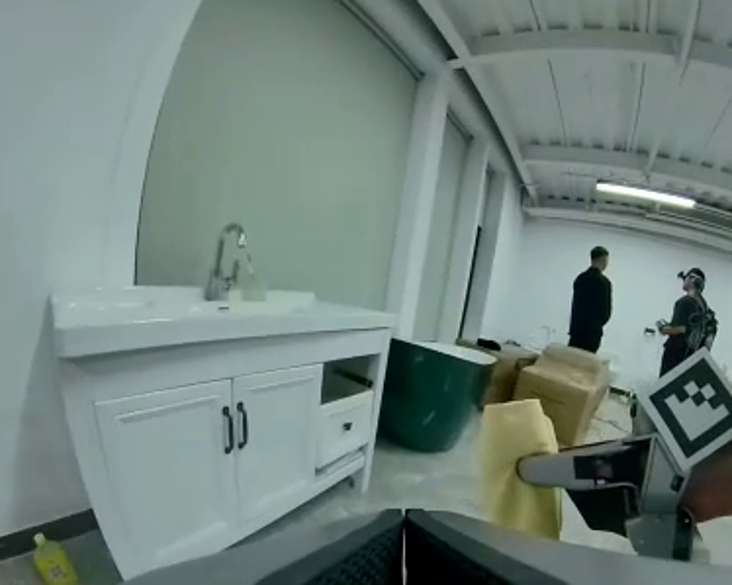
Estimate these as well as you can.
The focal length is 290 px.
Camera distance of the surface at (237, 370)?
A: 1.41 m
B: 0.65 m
B
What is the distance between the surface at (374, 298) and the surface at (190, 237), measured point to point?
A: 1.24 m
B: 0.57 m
A
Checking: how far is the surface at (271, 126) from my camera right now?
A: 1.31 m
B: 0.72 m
A
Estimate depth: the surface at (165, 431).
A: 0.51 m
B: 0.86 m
A
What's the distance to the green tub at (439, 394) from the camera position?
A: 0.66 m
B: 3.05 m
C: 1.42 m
C
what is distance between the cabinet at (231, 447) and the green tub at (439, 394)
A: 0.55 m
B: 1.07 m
B
